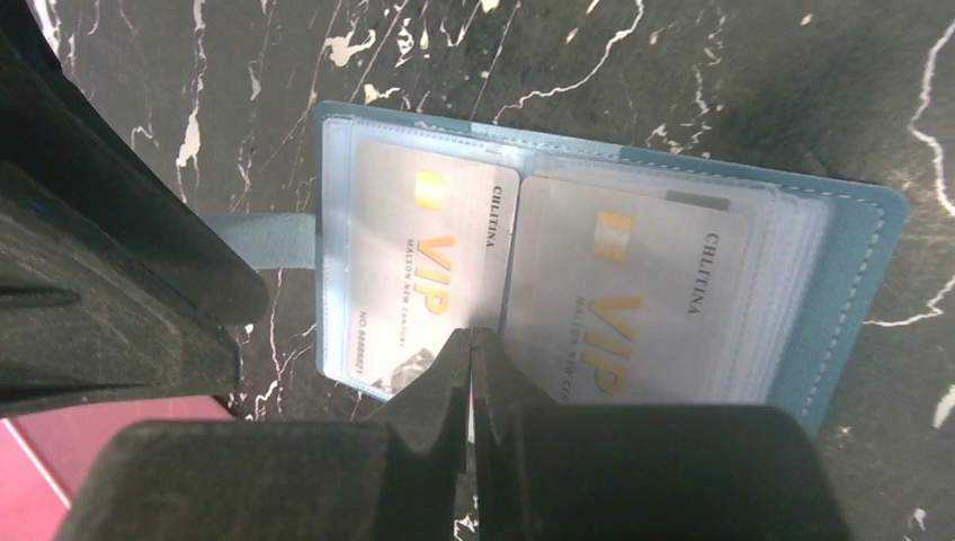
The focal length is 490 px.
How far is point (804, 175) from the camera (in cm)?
10.3
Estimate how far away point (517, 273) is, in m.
0.133
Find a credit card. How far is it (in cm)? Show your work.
Location: (622, 295)
Opposite edges: (510, 283), (731, 313)
Apparent span = sqrt((731 - 510)^2 + (313 - 283)^2) = 223 px
True span ≈ 5.5 cm
Depth = focal length * true span / apparent span = 490 * 5.5 / 223 = 12.1 cm
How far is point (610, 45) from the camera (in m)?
0.118
